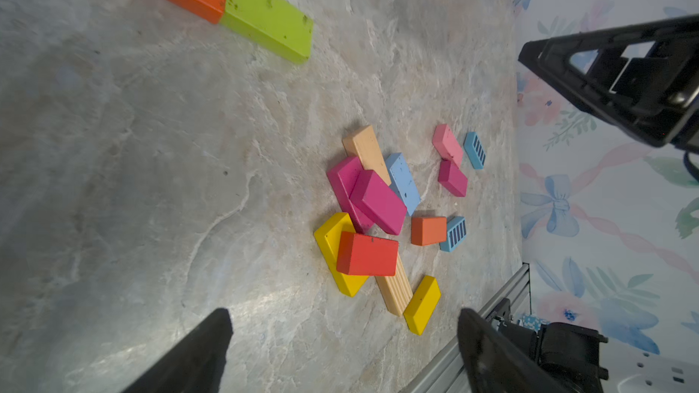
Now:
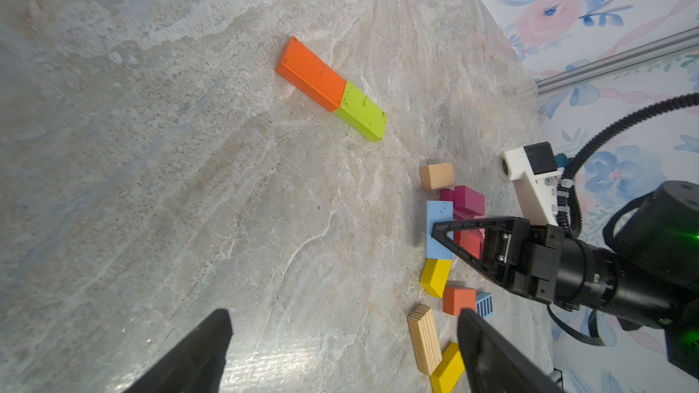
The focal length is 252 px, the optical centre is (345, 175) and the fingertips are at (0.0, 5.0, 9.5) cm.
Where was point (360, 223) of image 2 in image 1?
[296, 179]
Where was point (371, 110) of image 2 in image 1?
[283, 15]
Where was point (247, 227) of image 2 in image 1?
[100, 229]
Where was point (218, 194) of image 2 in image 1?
[17, 193]
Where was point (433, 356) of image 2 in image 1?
[402, 297]
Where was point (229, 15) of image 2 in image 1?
out of view
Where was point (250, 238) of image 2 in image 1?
[110, 243]
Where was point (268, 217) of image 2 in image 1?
[136, 206]
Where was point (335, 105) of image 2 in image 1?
[217, 11]
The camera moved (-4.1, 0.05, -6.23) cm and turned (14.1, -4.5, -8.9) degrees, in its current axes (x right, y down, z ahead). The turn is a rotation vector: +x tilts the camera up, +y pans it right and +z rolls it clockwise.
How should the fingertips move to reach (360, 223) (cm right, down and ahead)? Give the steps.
In image 1: (296, 179)
Lens distortion: small
With the camera's turn undone = (296, 179) rotated by (-14.1, 4.5, 8.9) degrees = (310, 236)
Shift in x = 310 - 360 = -50 px
Pixels from centre = 310 - 345 = -35 px
Depth = (focal length * move right - pixels from centre * move ahead) / shift = (252 * (-4.1) - (-35) * (-6.23)) / (-50) = (-1033.2 - 218.05) / (-50) = -1251.25 / (-50) = 25.0 cm
Right of the camera ~ 1.5 cm
Down from the camera ~ 4.4 cm
Offset = (right, down, depth) - fingertips = (1.5, 4.4, 25.0) - (0.0, 5.0, 9.5) = (1.5, -0.6, 15.5) cm
If I closed now, would that point be between the fingertips? no
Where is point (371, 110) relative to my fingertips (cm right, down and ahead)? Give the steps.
In image 1: (283, 15)
Lens distortion: small
With the camera's turn undone = (283, 15) rotated by (-14.1, 4.5, 8.9) degrees = (327, 88)
Shift in x = 327 - 371 = -44 px
Pixels from centre = 327 - 345 = -18 px
Depth = (focal length * move right - pixels from centre * move ahead) / shift = (252 * (-4.1) - (-18) * (-6.23)) / (-44) = (-1033.2 - 112.14) / (-44) = -1145.34 / (-44) = 26.0 cm
Right of the camera ~ 2.7 cm
Down from the camera ~ -6.2 cm
Offset = (right, down, depth) - fingertips = (2.7, -6.2, 26.0) - (0.0, 5.0, 9.5) = (2.7, -11.2, 16.5) cm
If I closed now, would that point be between the fingertips? no
